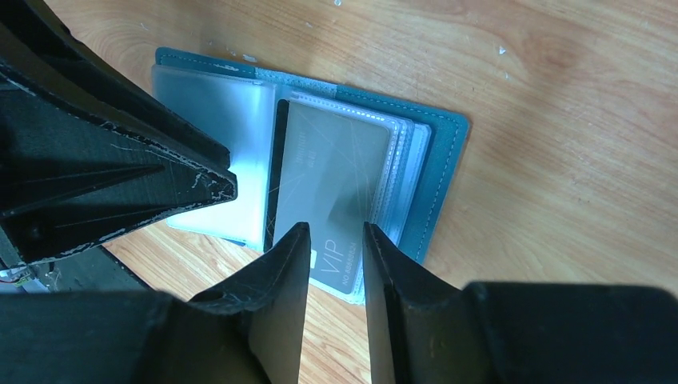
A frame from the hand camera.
**Distance of pixel x=608, y=114 relative to pixel x=109, y=207 in mm?**
185 mm.

**What's the distance from my viewpoint to pixel x=124, y=225 in mm?**
137 mm.

**Give me the depth of pixel x=584, y=198. I need it in mm.**
124 mm.

**Please give distance of pixel x=540, y=102 from pixel x=124, y=225. I need it in mm.**
165 mm.

**What's the distance from my viewpoint to pixel x=109, y=207 in mm?**
135 mm.

**How far back from the lens is pixel x=550, y=206 in mm?**
130 mm.

**70 mm — is pixel x=608, y=114 closer than that to the camera? Return a boolean.**
False

